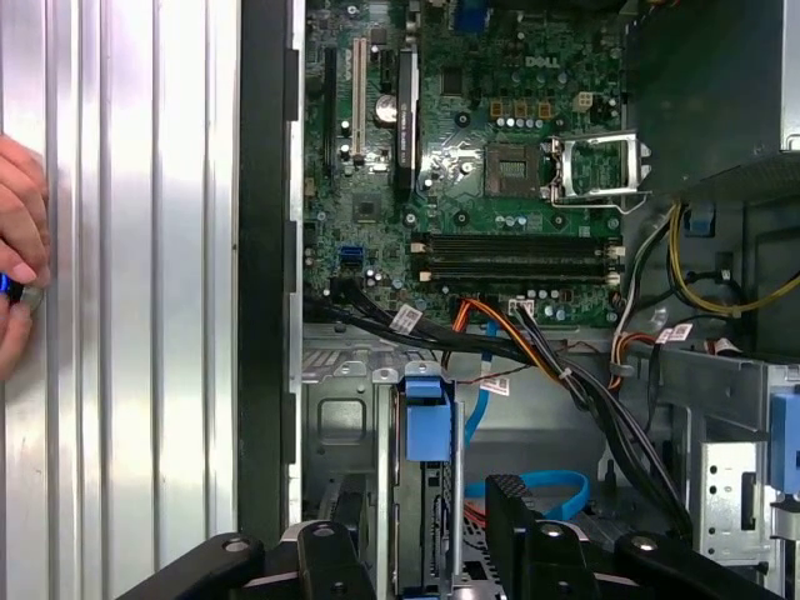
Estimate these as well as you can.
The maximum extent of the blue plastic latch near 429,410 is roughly 4.0 centimeters.
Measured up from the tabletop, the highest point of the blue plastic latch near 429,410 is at 16.3 centimeters.
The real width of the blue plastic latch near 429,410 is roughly 2.2 centimeters.
